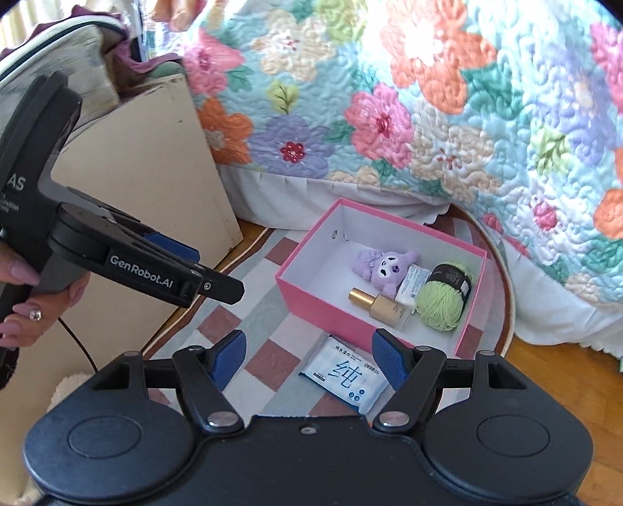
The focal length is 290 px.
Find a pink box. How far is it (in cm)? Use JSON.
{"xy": [316, 278], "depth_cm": 54.5}
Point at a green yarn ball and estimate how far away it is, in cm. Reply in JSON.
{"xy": [438, 303], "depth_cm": 41.0}
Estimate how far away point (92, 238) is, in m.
0.103
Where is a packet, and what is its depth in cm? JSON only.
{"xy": [353, 378], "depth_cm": 40.7}
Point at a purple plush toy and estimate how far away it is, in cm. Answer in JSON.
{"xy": [386, 269], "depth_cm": 49.3}
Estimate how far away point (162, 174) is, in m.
0.408
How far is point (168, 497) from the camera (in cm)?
3.4
